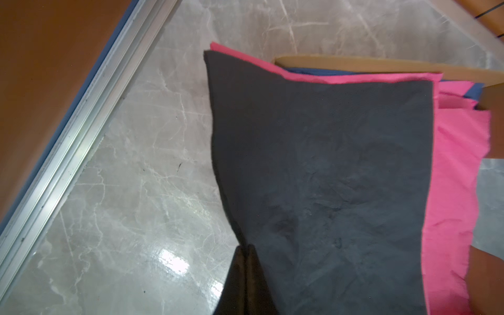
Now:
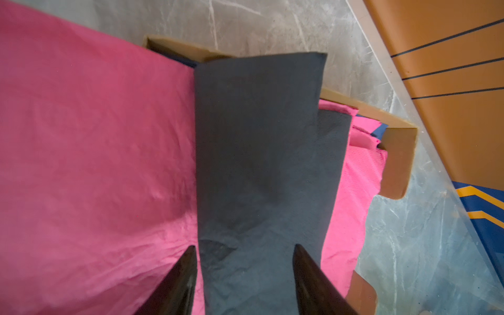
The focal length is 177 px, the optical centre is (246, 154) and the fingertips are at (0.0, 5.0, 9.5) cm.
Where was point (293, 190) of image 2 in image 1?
[381, 155]
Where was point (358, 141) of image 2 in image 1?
[449, 104]
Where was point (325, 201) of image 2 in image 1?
[421, 162]
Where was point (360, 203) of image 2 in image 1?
[464, 168]
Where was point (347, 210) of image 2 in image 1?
[449, 175]
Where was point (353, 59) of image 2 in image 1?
[426, 33]
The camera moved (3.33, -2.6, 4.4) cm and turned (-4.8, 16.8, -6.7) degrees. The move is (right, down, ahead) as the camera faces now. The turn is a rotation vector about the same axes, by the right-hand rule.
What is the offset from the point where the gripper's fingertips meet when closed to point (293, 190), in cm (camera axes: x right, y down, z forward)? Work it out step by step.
In image 1: (381, 155)
Lens distortion: small
With the camera's turn undone = (381, 155) rotated by (4.8, -16.8, 6.7) degrees = (312, 152)
Shift in y = 152 − 190 = -38 px
Pixels from centre = 152 − 154 = -2 px
Depth = (focal length × move down − pixels from centre × move ahead) ÷ shift = (177 × (-2.6) − (-2) × 4.4) ÷ (-38) = (-460.2 − (-8.8)) ÷ (-38) = -451.4 ÷ (-38) = 11.9 cm
Right of the camera ≈ 3.2 cm
Down from the camera ≈ 2.2 cm
Offset = (right, down, depth) − fingertips = (3.2, 2.2, 11.9) − (0.0, 5.0, 9.5) = (3.2, -2.8, 2.4) cm
Between the fingers? no
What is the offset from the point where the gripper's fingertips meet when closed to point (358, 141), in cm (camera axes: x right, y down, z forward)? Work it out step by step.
In image 1: (449, 104)
Lens distortion: small, but non-square pixels can throw off triangulation
Depth by eye ≈ 14.9 cm
Right of the camera = (x − centre x) × depth ÷ focal length = (358 − 246) × 14.9 ÷ 177 = 9.4 cm
Down from the camera = (y − centre y) × depth ÷ focal length = (141 − 154) × 14.9 ÷ 177 = -1.1 cm
Offset = (right, down, depth) − fingertips = (9.4, -1.1, 14.9) − (0.0, 5.0, 9.5) = (9.4, -6.1, 5.4) cm
Between the fingers? no
